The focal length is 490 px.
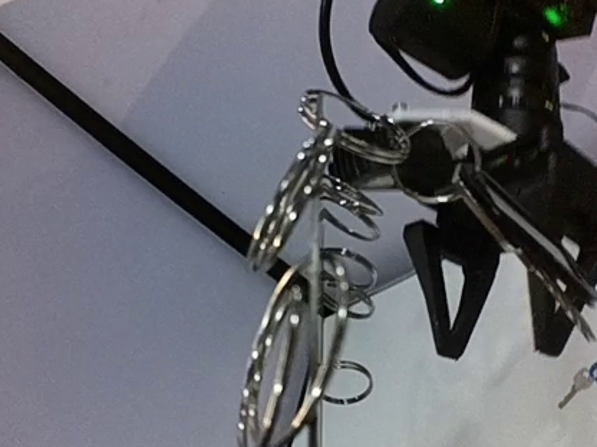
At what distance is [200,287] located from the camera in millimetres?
847

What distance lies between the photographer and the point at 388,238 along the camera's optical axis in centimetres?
86.9

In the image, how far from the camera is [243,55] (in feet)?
2.313

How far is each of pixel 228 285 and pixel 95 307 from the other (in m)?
0.263

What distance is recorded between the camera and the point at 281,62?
2.291ft

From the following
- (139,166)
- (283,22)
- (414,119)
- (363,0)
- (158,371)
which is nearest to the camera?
(414,119)

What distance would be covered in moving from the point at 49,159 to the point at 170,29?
0.975ft

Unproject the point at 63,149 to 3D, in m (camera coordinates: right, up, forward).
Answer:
(-0.406, 0.130, 0.782)

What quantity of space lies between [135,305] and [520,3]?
2.241 feet

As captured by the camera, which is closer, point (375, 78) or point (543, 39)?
point (543, 39)

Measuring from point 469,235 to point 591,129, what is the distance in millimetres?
514

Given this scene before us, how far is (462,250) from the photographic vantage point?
0.886 ft

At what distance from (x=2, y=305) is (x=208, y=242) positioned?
0.401 meters

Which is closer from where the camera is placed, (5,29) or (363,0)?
(363,0)

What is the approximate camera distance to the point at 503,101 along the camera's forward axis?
0.808ft

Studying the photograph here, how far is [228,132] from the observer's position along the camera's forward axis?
0.807 metres

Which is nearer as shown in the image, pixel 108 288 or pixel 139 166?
pixel 108 288

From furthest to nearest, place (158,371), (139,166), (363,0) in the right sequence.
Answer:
(139,166) → (158,371) → (363,0)

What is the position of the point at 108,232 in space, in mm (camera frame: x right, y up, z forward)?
(-314, -14, 774)

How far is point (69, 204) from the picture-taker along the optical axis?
74.9 centimetres

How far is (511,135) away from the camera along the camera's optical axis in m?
0.227

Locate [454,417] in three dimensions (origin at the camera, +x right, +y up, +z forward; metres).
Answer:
(0.192, -0.238, 0.554)

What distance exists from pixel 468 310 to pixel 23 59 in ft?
2.789
